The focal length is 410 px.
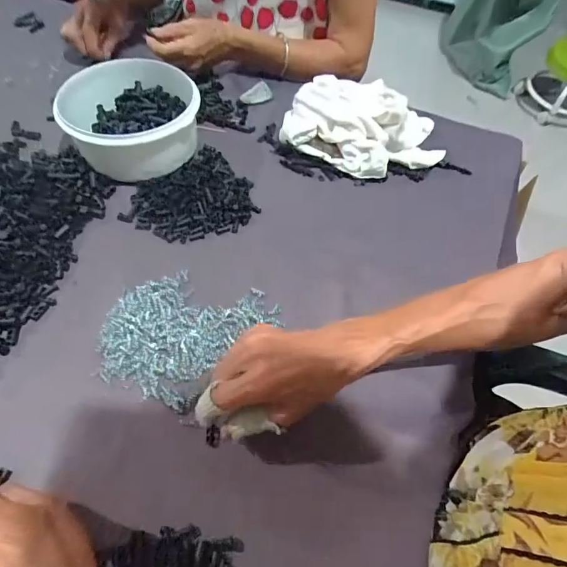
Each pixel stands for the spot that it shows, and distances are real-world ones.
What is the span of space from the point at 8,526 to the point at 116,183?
1.268ft

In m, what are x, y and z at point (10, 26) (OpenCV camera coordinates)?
(-0.485, -0.457, 0.727)

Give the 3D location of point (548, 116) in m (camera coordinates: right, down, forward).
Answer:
(0.962, -0.608, 1.483)

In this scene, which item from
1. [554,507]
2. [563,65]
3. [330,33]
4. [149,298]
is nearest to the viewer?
[554,507]

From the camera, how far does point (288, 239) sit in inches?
18.78

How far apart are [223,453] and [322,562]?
0.11 meters

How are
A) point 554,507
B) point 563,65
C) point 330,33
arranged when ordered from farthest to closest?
point 563,65 > point 330,33 > point 554,507

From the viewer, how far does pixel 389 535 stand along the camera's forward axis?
30.9 cm

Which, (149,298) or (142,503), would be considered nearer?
(142,503)

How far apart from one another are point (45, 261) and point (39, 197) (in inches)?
3.08

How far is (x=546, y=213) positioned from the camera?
157.4 centimetres

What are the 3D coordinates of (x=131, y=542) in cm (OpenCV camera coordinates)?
(-11.3, 19.2, 30.2)

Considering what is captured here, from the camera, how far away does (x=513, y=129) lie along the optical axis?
1.52 metres

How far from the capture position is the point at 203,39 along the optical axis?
0.60m

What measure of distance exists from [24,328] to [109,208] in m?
0.16

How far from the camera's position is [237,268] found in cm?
45.3

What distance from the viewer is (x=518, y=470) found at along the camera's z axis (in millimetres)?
269

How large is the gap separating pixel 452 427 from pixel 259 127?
44.9 cm

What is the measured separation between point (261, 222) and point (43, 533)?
35.2 centimetres

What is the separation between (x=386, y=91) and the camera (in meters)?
0.53

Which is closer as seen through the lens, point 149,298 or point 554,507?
point 554,507

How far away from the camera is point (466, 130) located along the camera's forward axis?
57.9cm

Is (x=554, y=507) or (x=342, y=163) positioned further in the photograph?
(x=342, y=163)
